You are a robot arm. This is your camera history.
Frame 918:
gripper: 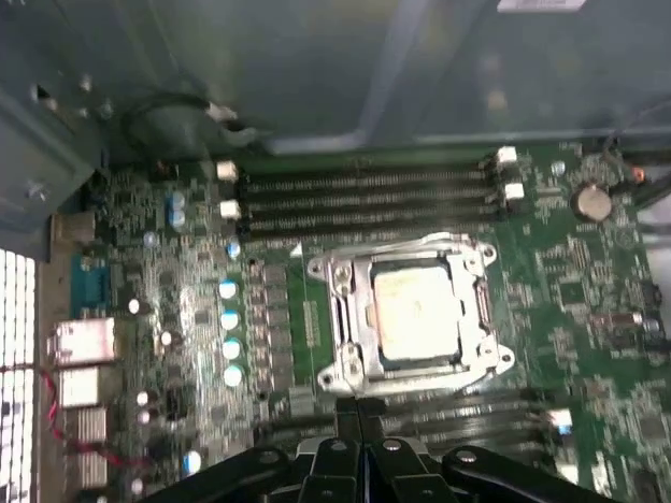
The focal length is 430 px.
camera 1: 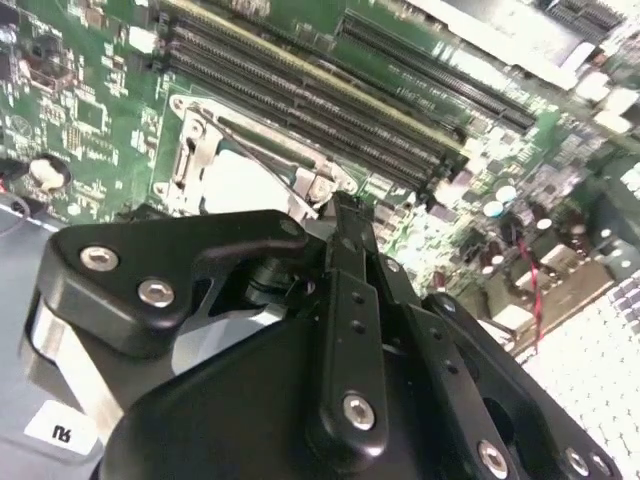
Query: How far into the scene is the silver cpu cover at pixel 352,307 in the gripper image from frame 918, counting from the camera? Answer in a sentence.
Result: The silver cpu cover at pixel 352,307 in the gripper image from frame 918 has a depth from the camera of 212 mm.
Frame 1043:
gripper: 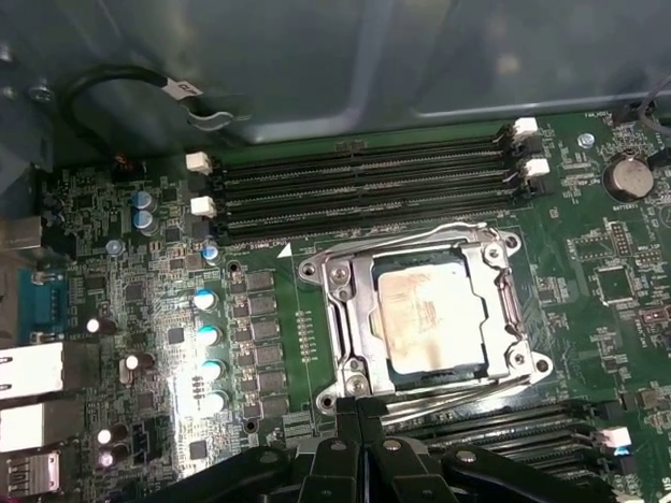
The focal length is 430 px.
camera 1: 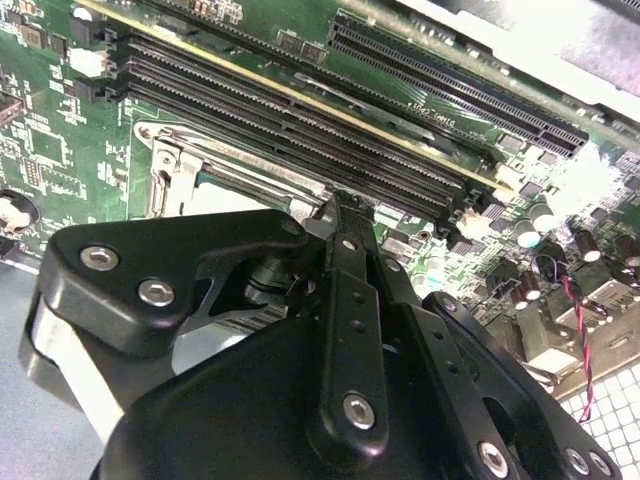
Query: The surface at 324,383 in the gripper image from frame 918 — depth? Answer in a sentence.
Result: The surface at 324,383 in the gripper image from frame 918 sits 208 mm from the camera.
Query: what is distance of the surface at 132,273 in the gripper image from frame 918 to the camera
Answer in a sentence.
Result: The surface at 132,273 in the gripper image from frame 918 sits 209 mm from the camera.
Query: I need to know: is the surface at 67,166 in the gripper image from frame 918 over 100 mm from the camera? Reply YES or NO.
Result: YES
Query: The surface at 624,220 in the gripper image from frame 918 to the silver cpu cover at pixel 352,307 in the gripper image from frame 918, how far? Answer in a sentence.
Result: The vector from the surface at 624,220 in the gripper image from frame 918 to the silver cpu cover at pixel 352,307 in the gripper image from frame 918 has a length of 168 mm.
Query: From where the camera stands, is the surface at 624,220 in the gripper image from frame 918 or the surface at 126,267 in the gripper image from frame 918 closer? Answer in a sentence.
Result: When the surface at 624,220 in the gripper image from frame 918 and the surface at 126,267 in the gripper image from frame 918 are compared by distance to the camera, the closer is the surface at 126,267 in the gripper image from frame 918.
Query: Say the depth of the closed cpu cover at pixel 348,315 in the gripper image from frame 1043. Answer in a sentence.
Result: From where the picture was taken, the closed cpu cover at pixel 348,315 in the gripper image from frame 1043 is about 179 mm away.
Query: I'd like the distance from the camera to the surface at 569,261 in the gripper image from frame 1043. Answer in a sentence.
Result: Along the camera's viewing axis, the surface at 569,261 in the gripper image from frame 1043 is 197 mm out.
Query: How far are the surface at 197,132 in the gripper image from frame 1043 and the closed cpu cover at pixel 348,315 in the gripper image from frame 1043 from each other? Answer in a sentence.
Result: Going straight from the surface at 197,132 in the gripper image from frame 1043 to the closed cpu cover at pixel 348,315 in the gripper image from frame 1043 covers 102 mm.
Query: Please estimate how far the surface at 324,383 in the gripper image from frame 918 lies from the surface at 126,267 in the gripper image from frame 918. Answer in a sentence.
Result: The distance separating the surface at 324,383 in the gripper image from frame 918 and the surface at 126,267 in the gripper image from frame 918 is roughly 113 mm.
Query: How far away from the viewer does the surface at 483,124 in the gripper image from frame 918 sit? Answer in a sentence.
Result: The distance between the camera and the surface at 483,124 in the gripper image from frame 918 comes out to 223 mm.
